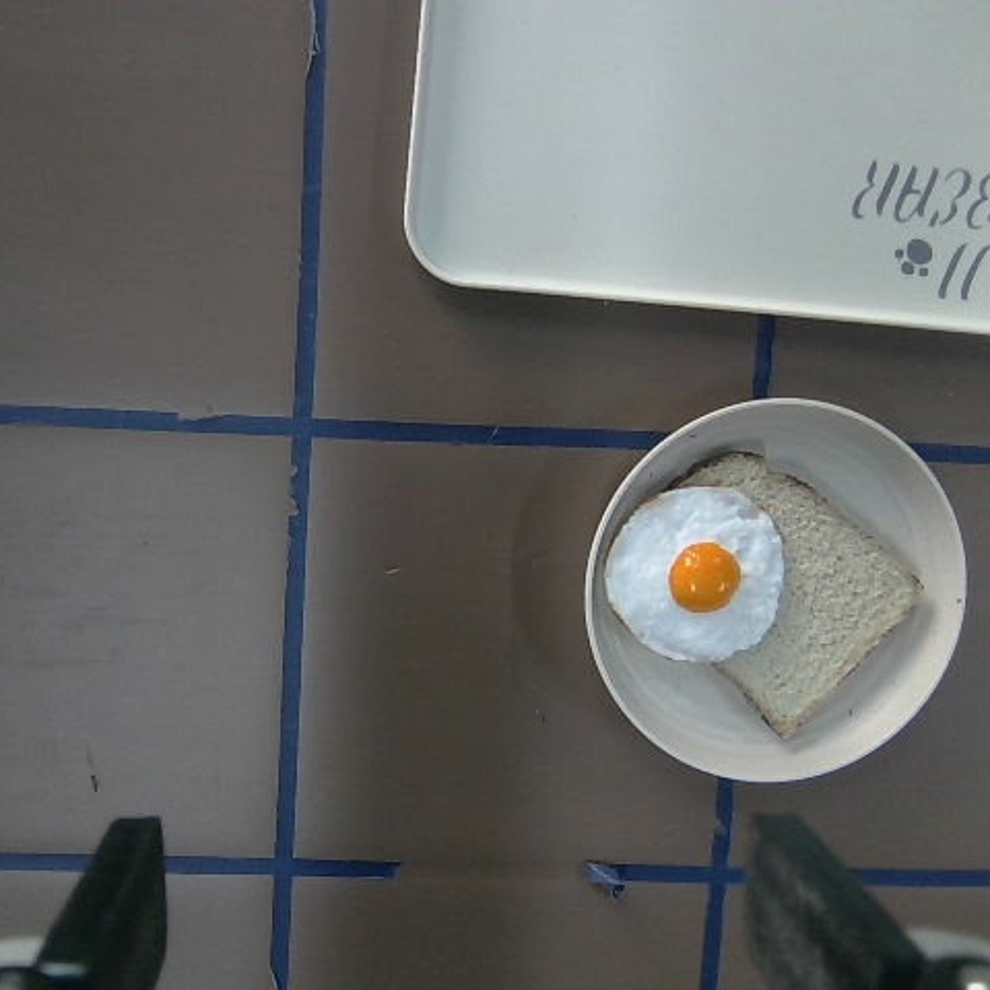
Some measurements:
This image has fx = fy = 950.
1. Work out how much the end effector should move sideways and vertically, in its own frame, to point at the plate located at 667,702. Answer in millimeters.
Right: 144 millimeters and down: 88 millimeters.
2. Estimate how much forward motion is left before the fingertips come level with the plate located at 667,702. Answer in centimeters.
Around 34.0 centimeters.
